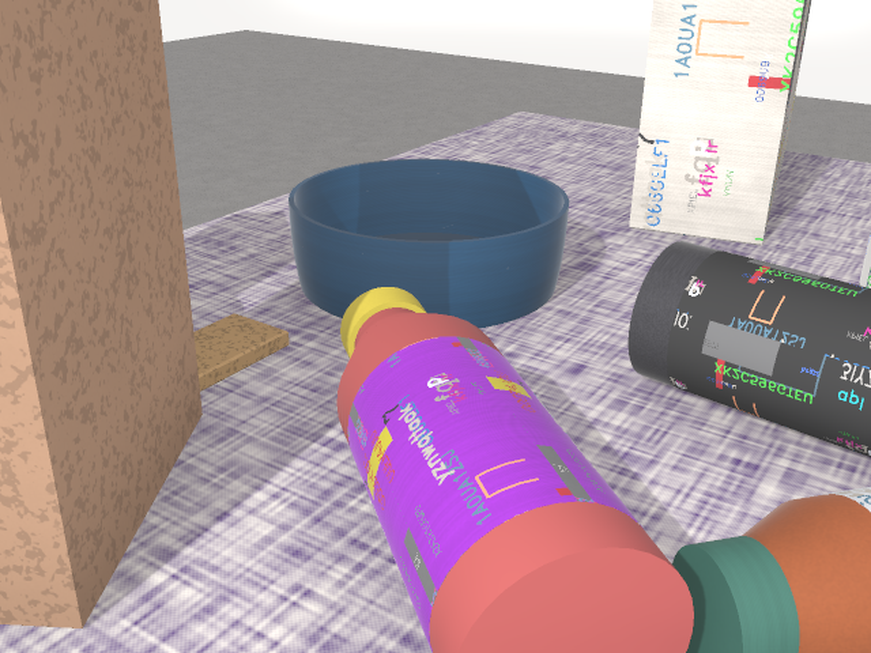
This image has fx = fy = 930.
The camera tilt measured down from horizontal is 25°.
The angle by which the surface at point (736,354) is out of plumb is 9°.
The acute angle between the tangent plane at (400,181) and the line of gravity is 2°.
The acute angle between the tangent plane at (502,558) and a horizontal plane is 34°.
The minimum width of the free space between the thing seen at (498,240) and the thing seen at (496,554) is 4.4cm.
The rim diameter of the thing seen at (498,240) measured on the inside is 11.9cm.
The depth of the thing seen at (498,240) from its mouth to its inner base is 3.7cm.
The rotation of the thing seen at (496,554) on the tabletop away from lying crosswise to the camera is 73°.
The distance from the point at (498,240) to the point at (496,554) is 20.1cm.
